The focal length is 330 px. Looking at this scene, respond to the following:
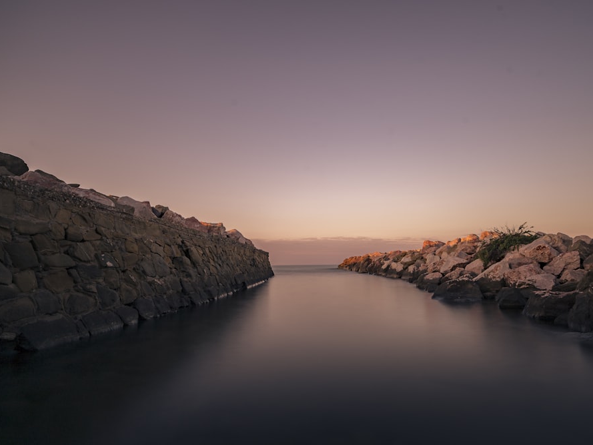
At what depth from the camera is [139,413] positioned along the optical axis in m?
3.47

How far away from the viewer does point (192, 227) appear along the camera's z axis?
1600 centimetres

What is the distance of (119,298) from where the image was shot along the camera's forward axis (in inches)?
313

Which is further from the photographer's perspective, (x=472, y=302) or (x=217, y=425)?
(x=472, y=302)

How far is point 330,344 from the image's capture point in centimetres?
676

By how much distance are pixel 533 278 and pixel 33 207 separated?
14.7 meters

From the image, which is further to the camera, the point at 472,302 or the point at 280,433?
the point at 472,302

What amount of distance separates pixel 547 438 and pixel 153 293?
8997 mm

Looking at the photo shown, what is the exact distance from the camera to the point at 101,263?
25.1ft

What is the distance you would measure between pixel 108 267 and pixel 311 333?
16.2 feet

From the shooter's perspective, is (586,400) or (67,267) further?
(67,267)

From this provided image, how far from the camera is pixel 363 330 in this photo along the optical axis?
325 inches

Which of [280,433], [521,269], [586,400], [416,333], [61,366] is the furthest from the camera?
[521,269]

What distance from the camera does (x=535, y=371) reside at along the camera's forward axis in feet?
16.1

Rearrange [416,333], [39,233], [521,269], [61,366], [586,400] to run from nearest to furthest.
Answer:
[586,400] → [61,366] → [39,233] → [416,333] → [521,269]

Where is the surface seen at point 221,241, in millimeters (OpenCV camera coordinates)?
(-4200, 1102, 18893)

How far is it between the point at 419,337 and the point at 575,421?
164 inches

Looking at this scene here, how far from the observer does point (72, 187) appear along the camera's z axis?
30.1ft

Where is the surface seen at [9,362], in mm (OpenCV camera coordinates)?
(-3997, 1956, 4804)

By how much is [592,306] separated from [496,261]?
12.6 m

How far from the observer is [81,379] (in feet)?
14.2

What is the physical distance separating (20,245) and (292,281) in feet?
87.0

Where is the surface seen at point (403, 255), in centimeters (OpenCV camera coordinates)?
(1421, 446, 4370)
